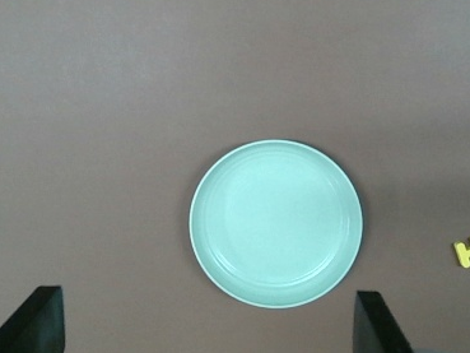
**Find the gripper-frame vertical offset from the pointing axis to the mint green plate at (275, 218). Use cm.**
Down 8.2 centimeters

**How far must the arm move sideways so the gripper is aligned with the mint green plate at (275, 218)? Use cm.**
Right 5.1 centimeters

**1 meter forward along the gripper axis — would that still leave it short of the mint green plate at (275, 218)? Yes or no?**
No

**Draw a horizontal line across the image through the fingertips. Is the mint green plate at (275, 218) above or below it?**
Above

